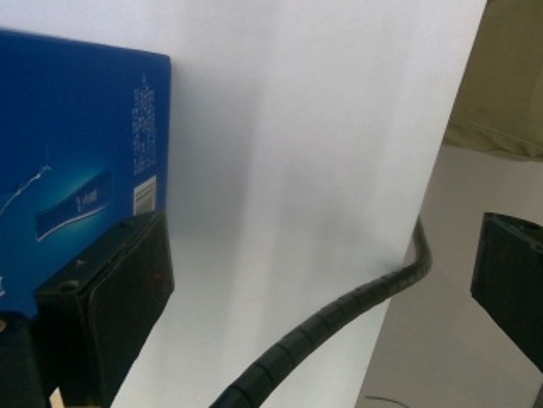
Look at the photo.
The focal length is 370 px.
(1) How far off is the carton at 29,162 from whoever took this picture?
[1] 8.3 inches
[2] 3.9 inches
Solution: [2]
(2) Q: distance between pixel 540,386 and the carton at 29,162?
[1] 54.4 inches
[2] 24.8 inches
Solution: [1]
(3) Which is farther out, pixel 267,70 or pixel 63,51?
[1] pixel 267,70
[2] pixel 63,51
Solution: [1]
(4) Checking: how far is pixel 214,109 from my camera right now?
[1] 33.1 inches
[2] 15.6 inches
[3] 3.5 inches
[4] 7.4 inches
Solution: [4]
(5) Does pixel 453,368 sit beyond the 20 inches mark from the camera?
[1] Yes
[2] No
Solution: [1]
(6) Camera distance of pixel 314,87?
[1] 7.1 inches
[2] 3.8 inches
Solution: [1]
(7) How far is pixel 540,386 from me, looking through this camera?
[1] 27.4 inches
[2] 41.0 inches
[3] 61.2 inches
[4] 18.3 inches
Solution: [2]
